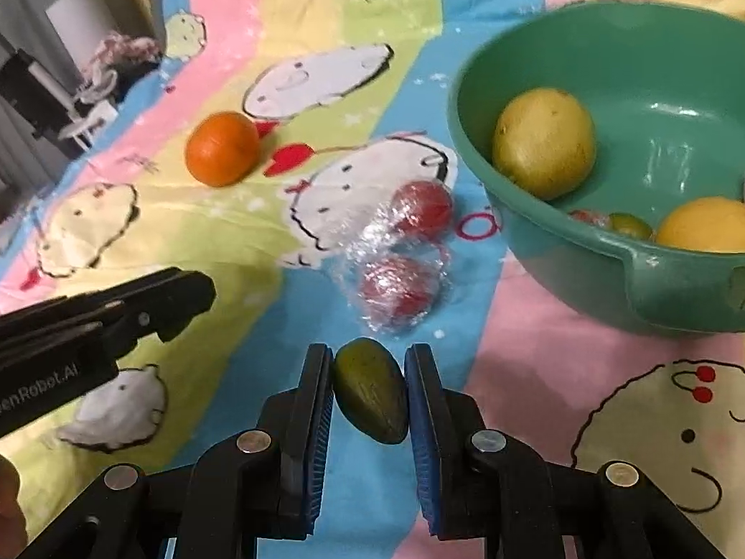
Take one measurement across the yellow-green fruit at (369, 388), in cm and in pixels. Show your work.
Actual size ≈ 2.8 cm
Edge pixels: (363, 337), (376, 441)
Apparent size = √((376 − 363)² + (441 − 337)²) = 105 px
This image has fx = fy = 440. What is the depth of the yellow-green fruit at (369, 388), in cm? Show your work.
Distance = focal length × actual size / apparent size = 440 × 2.8 / 105 = 11.7 cm
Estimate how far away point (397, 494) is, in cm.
15.0
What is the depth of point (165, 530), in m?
0.063
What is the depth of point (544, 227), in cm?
13.0
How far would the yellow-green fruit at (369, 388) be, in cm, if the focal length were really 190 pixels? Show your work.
Distance = focal length × actual size / apparent size = 190 × 2.8 / 105 = 5.1 cm
